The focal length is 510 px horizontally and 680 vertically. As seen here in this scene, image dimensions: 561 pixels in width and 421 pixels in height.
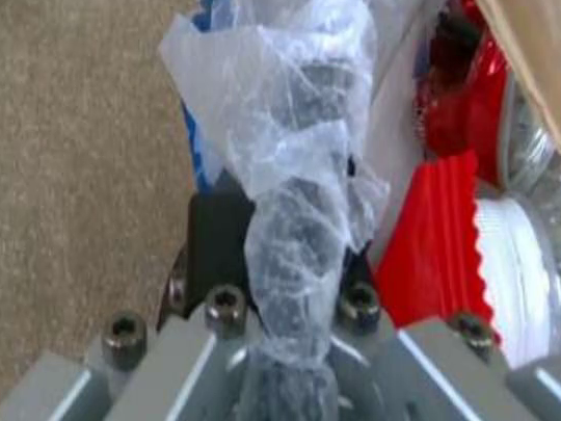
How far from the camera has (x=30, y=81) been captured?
1.340ft

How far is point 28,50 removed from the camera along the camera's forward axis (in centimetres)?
41.5

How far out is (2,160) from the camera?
0.38 meters

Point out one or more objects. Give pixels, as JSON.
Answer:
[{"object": "crinkly bag liner", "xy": [295, 149]}]

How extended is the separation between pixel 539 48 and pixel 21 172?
379 millimetres

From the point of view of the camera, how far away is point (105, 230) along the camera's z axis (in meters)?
0.40

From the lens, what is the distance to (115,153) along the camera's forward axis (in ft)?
1.39

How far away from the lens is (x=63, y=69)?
1.392 feet

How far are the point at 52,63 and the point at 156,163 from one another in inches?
4.47

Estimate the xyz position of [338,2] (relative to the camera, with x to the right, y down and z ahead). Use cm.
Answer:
(1.4, -3.9, 12.7)

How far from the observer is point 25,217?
1.236ft

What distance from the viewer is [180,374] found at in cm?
8.1

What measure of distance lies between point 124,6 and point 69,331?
237 mm

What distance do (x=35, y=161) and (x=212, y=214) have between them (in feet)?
1.08

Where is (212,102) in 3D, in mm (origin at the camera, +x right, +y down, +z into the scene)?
(-18, -21, 131)
